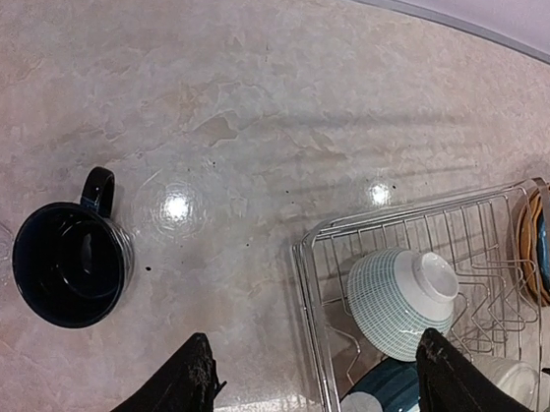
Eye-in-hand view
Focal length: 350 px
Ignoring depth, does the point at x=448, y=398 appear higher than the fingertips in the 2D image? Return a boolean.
False.

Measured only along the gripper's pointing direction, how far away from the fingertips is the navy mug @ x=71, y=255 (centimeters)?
14.1 cm forward.

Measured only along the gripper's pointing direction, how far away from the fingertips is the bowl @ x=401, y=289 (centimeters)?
12.9 cm forward.

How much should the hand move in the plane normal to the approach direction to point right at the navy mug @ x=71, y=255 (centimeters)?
The gripper should go 21.8 cm left and 9.2 cm down.

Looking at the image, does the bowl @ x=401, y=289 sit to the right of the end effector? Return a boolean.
true

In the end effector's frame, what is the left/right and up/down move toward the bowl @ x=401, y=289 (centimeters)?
To line the gripper up with the bowl @ x=401, y=289 in its own frame, it should move 7.1 cm right and 10.5 cm down.

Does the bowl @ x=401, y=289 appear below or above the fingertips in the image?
The bowl @ x=401, y=289 appears above the fingertips in the image.

